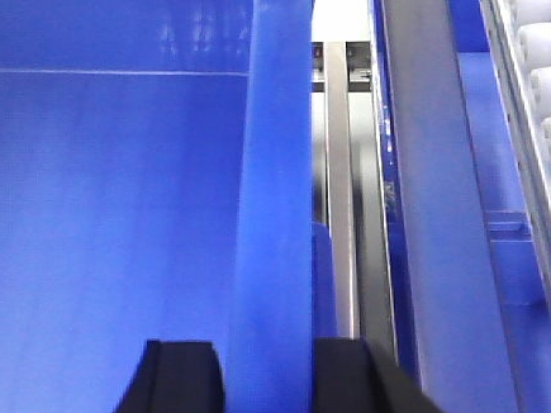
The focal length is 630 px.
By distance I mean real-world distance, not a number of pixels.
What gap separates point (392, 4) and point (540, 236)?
5.95 inches

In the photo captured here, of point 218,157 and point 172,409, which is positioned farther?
point 218,157

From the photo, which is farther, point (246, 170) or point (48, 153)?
point (48, 153)

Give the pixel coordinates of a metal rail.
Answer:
(340, 183)

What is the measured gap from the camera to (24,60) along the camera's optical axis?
1.138ft

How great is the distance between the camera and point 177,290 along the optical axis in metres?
0.293

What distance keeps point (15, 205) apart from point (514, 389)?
9.46 inches

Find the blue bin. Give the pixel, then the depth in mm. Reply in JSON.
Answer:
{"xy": [43, 247], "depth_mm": 297}

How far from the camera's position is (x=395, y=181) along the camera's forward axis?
30.3 cm

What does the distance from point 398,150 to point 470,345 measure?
4.01 inches

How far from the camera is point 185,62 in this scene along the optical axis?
1.118 feet

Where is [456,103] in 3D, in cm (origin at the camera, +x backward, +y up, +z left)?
(-32.0, 5.2, -9.1)

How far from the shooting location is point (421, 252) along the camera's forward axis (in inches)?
10.90

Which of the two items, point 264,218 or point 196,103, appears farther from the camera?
point 196,103

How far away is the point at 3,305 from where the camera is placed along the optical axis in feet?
0.926

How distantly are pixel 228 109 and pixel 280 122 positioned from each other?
18.7 centimetres

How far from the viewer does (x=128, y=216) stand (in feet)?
1.010

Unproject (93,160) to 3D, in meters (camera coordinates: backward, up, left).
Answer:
(-0.322, 0.024, 0.094)

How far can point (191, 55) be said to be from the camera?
33.5 centimetres
